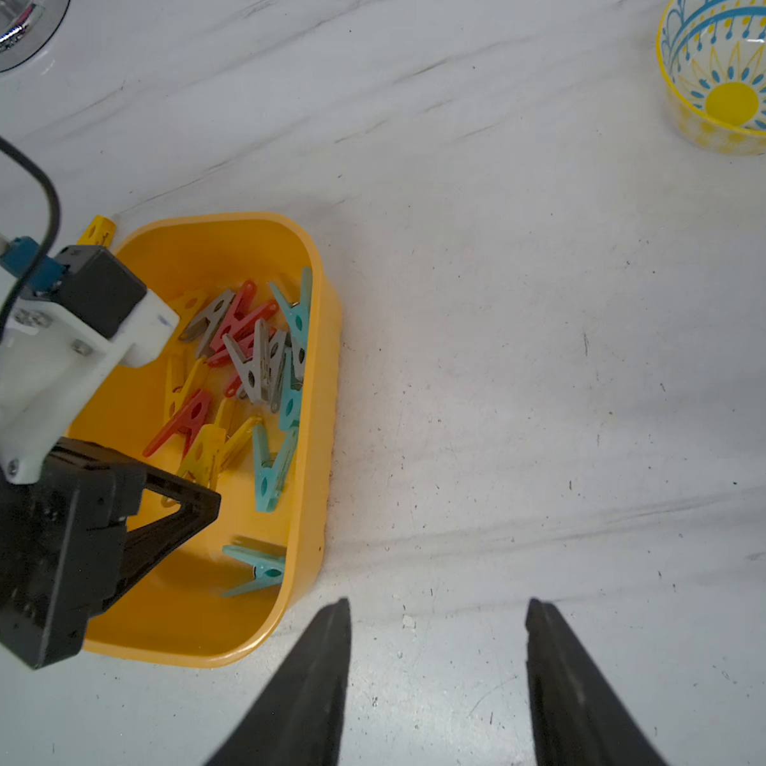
Ignoring left-right and up-down, how far ahead of the fingers along the gripper's pointing direction is the teal-blue clip located at column 269, row 565?
136 mm

Along the gripper's pointing direction, would the red clip located at column 187, row 421 lie beyond a 80 mm advance?
yes

How far left or right of the fingertips is the teal-blue clip located at column 269, row 565?
113 mm left

Could you work out how far sideways the hand needs to shift to line up with the red clip located at column 187, row 421?
185 mm left

